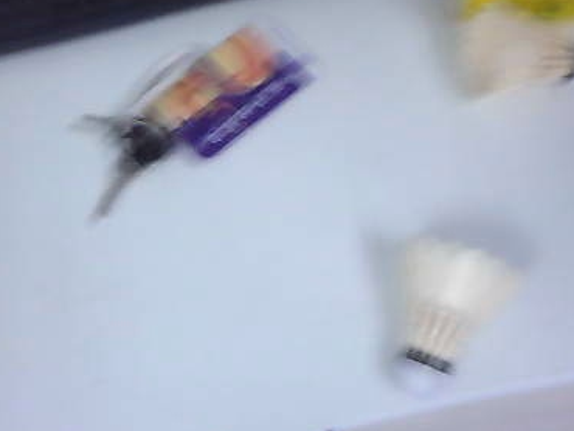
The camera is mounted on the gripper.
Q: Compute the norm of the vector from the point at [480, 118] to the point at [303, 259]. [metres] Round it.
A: 0.16
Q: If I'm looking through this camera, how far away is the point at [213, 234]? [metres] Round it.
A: 0.46
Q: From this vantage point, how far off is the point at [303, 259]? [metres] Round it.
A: 0.44
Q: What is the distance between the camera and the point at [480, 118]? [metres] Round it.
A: 0.48
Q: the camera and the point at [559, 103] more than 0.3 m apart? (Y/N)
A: Y
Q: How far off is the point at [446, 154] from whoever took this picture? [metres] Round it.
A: 0.47
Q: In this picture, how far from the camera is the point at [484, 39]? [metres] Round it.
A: 0.49
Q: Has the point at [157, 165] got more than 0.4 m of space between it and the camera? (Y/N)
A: Y
